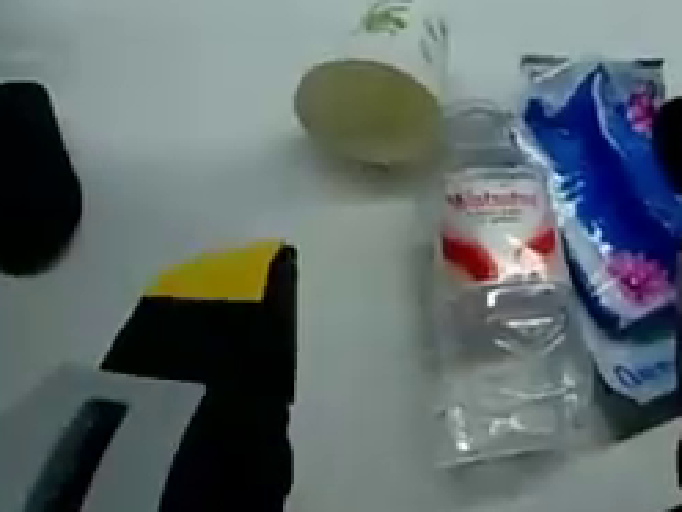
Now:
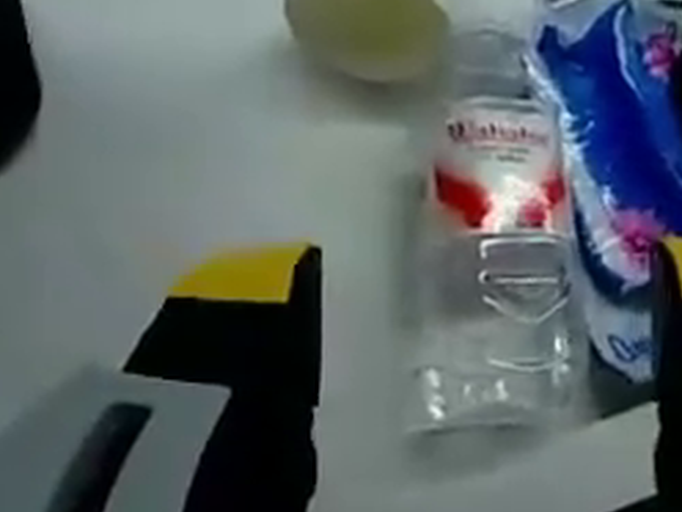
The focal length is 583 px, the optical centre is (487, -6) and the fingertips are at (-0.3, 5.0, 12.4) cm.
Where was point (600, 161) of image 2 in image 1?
[592, 213]
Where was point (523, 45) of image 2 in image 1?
[512, 118]
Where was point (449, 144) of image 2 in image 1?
[452, 212]
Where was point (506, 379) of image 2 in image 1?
[520, 413]
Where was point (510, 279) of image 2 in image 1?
[516, 322]
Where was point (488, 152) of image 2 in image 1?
[484, 216]
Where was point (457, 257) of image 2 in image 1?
[467, 307]
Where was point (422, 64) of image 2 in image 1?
[421, 146]
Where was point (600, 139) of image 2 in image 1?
[591, 194]
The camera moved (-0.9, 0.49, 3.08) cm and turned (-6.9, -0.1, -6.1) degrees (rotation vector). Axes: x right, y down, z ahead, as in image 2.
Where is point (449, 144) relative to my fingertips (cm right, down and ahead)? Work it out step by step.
In image 1: (452, 212)
Lens distortion: too large to triangulate
Depth by eye ≈ 20.5 cm
Right of the camera = (x − centre x) × depth / focal length = (449 − 487) × 20.5 / 583 = -1.3 cm
Down from the camera = (y − centre y) × depth / focal length = (144 − (-6)) × 20.5 / 583 = 5.3 cm
From the fingertips = (right, down, depth) − fingertips = (-1.3, 5.3, 20.5) − (-0.3, 5.0, 12.4) = (-1.0, 0.3, 8.1) cm
Is that point where the fingertips would close? no
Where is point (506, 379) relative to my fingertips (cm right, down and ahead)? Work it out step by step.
In image 1: (520, 413)
Lens distortion: too large to triangulate
Depth by eye ≈ 17.9 cm
Right of the camera ≈ 0.7 cm
Down from the camera ≈ 14.0 cm
From the fingertips = (right, down, depth) − fingertips = (0.7, 14.0, 17.9) − (-0.3, 5.0, 12.4) = (1.0, 9.0, 5.5) cm
Is that point where the fingertips would close? no
